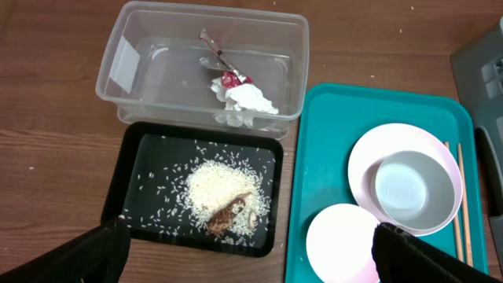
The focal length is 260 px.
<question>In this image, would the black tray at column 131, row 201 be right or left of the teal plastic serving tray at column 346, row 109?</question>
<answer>left</answer>
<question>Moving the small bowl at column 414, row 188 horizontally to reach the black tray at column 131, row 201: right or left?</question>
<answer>left</answer>
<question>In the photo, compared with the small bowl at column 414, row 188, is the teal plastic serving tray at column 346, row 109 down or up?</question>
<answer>up</answer>
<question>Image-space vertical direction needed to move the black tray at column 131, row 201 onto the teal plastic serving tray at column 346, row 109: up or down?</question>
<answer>up</answer>
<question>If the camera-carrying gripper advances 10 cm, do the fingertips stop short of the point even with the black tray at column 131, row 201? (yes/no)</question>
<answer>yes</answer>
